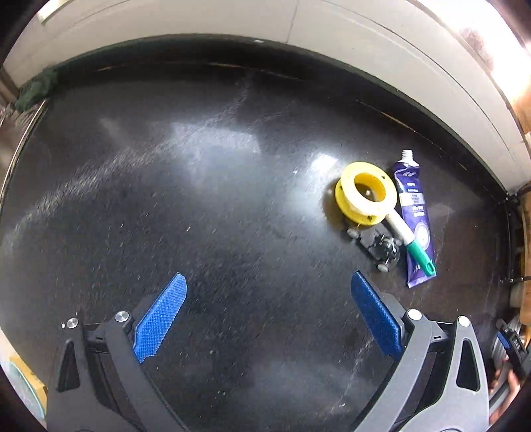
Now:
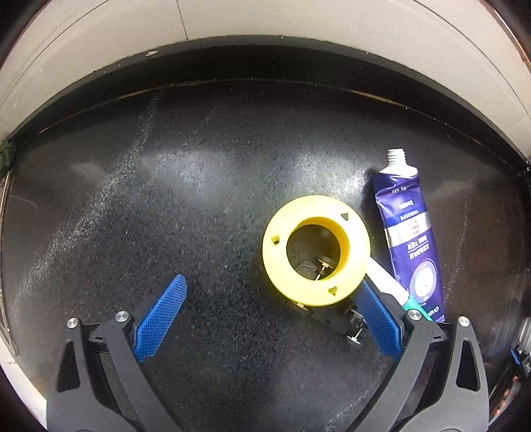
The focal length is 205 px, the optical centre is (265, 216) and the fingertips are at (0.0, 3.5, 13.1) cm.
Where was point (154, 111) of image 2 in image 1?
[248, 87]
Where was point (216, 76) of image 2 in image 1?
[297, 77]
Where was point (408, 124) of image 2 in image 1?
[415, 144]
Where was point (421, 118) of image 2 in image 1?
[424, 141]
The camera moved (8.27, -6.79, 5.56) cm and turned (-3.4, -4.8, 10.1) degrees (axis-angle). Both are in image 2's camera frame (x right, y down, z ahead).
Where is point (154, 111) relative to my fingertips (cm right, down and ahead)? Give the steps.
In image 1: (248, 87)
Lens distortion: too large to triangulate
Depth ≈ 15.8 cm
Right of the camera ≈ -10.8 cm
Down from the camera ≈ -10.2 cm
Offset = (right, down, depth) − fingertips = (-10.8, -10.2, 15.8) − (0.0, 3.5, 13.1) = (-10.8, -13.7, 2.7) cm
If I closed now, would that point be between the fingertips? no
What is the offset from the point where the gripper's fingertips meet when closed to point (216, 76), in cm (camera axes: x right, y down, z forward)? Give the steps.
In image 1: (297, 77)
Lens distortion: too large to triangulate
Depth ≈ 16.7 cm
Right of the camera ≈ -5.0 cm
Down from the camera ≈ -14.1 cm
Offset = (right, down, depth) − fingertips = (-5.0, -14.1, 16.7) − (0.0, 3.5, 13.1) = (-5.0, -17.6, 3.6) cm
If I closed now, would that point be between the fingertips? no
